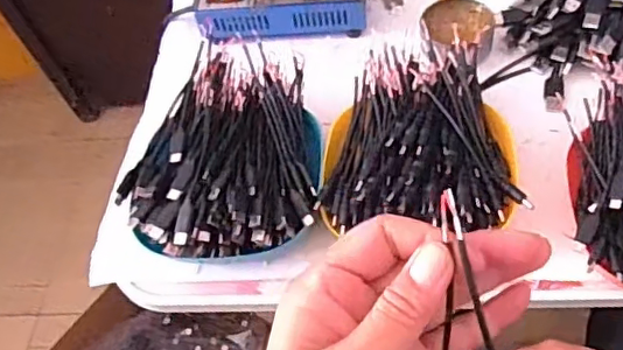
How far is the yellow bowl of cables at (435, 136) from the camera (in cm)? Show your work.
Edge pixels: (319, 196), (526, 197)
Real size ~ 15.4 cm
Apparent size = sqrt((526 - 319)**2 + (197 - 196)**2) = 207 px
Focal length ~ 650 px
Depth = focal length * real size / apparent size = 650 * 15.4 / 207 = 48.4 cm
